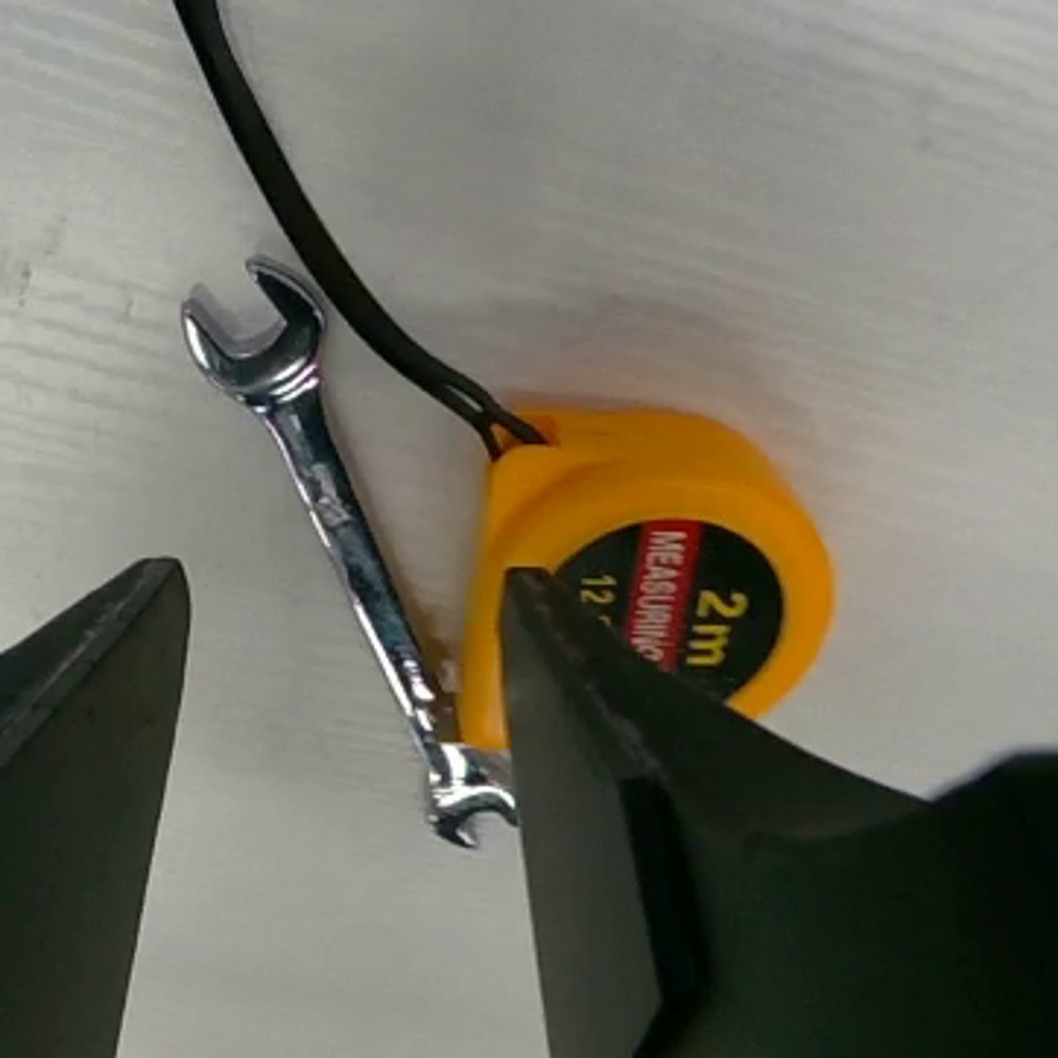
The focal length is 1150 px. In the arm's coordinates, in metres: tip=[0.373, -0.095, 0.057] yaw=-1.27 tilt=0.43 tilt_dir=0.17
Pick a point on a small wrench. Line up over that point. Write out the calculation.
Small wrench: pixel (352, 556)
Going straight down, the gripper lands at: (336, 461)
Offset right in the image: about 0.003 m
Offset up in the image: about -0.018 m
Image right, in the arm's axes = (cos(yaw), sin(yaw)) = (cos(-1.27), sin(-1.27)) = (0.296, -0.955)
Image up, in the arm's axes = (-sin(yaw), cos(yaw)) = (0.955, 0.296)
Move = offset right * image right + offset up * image up = 0.003 * (0.296, -0.955) + (-0.018) * (0.955, 0.296) = (-0.016, -0.008) m
Goal = tip + move = (0.373, -0.095) + (-0.016, -0.008) = (0.357, -0.103) m
Distance to move = sqrt((-0.016)^2 + (-0.008)^2) = 0.018 m
Lined up before the move (within 0.02 m)? 0.018 < 0.02, so yes
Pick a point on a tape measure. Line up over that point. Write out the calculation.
Tape measure: pixel (688, 585)
Going straight down, the gripper lands at: (336, 461)
Offset right in the image: about 0.053 m
Offset up in the image: about -0.012 m
Image right, in the arm's axes = (cos(yaw), sin(yaw)) = (cos(-1.27), sin(-1.27)) = (0.296, -0.955)
Image up, in the arm's axes = (-sin(yaw), cos(yaw)) = (0.955, 0.296)
Move = offset right * image right + offset up * image up = 0.053 * (0.296, -0.955) + (-0.012) * (0.955, 0.296) = (0.004, -0.054) m
Goal = tip + move = (0.373, -0.095) + (0.004, -0.054) = (0.377, -0.149) m
Distance to move = sqrt(0.004^2 + (-0.054)^2) = 0.054 m
Lined up before the move (within 0.02 m)? 0.054 >= 0.02, so no
